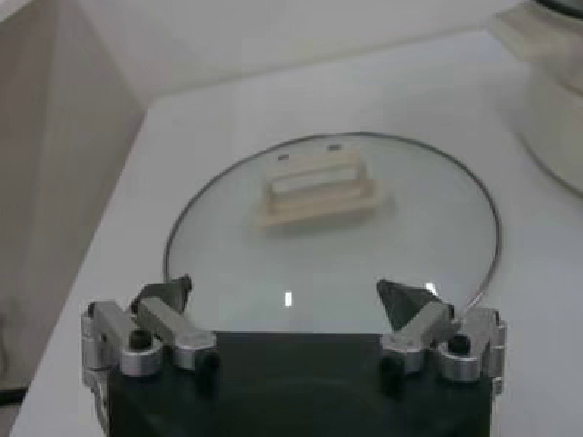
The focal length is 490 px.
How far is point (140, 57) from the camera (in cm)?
70.7
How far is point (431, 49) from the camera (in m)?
0.65
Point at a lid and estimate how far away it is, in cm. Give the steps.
Position in the image: (339, 213)
Edge pixels: (172, 233), (500, 233)
Apparent span = 500 - 172 = 328 px
Physical span ≈ 28.1 cm
Distance from the camera = focal length * physical span / apparent span = 490 * 28.1 / 328 = 42.0 cm
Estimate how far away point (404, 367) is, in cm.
14.2
